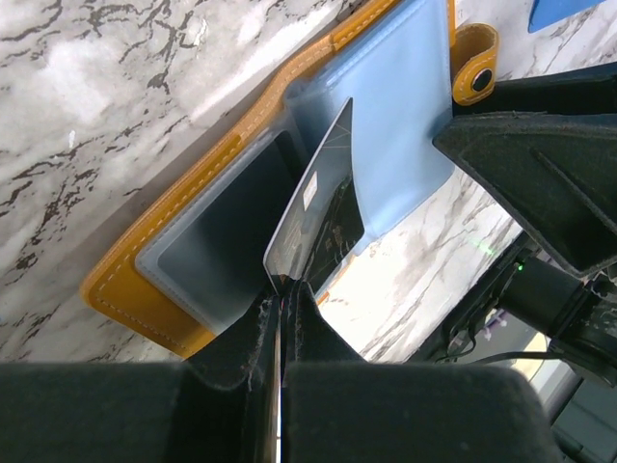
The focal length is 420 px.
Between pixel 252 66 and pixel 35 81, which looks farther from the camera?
pixel 252 66

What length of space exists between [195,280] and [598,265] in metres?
0.151

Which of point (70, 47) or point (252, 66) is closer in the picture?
point (70, 47)

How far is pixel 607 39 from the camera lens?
1.013 ft

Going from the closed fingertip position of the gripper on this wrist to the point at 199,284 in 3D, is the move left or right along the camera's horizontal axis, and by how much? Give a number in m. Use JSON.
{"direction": "left", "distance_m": 0.027}

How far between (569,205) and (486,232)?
0.179 m

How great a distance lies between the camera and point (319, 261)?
0.156m

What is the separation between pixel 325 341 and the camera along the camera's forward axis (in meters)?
0.088

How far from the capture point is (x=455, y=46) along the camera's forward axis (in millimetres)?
167

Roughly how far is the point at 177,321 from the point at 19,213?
57 mm

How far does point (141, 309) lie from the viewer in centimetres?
12.1

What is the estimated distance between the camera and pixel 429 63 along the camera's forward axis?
148mm

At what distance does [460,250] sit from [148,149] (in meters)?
0.257

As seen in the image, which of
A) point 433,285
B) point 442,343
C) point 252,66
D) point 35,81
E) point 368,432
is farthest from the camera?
point 442,343

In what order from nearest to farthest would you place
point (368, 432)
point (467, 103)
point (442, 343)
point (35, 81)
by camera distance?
point (368, 432) < point (35, 81) < point (467, 103) < point (442, 343)

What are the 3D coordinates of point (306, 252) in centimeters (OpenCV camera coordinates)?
(-0.1, 0.7, 14.0)

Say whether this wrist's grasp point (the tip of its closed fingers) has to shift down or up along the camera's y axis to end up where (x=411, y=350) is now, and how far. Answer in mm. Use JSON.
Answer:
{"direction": "down", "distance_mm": 79}

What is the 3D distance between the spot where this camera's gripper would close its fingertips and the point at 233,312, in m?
0.021

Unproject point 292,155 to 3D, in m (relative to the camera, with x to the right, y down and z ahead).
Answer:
(-0.005, -0.024, 0.134)

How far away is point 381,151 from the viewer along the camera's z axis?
157 mm

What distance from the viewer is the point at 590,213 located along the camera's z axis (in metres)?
0.157

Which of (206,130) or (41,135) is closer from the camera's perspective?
(41,135)

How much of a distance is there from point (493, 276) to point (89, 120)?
37.8cm

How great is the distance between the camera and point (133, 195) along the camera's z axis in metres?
0.112

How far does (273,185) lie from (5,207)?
0.071 metres

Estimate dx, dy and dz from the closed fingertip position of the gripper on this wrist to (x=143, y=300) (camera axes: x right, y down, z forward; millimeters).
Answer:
(-40, -1, -29)

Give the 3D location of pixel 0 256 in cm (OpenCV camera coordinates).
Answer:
(-7.2, 0.6, 9.6)
